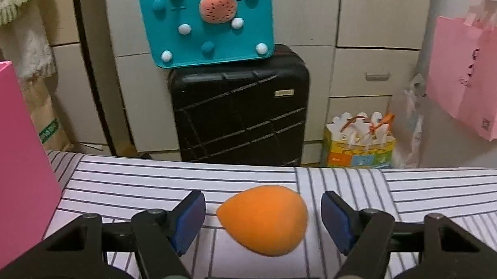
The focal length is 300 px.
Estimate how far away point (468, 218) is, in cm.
18.1
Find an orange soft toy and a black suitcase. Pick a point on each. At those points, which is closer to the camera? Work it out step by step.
Orange soft toy: pixel (265, 218), depth ≈ 14.9 cm
Black suitcase: pixel (242, 112), depth ≈ 73.4 cm
Compare the depths: 14.9 < 73.4
Closer to the camera: orange soft toy
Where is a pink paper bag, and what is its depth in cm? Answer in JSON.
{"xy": [472, 77], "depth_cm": 61.0}
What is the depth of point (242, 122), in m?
0.750
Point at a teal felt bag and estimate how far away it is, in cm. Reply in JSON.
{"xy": [205, 14], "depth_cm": 60.3}
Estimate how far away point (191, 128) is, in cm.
74.0
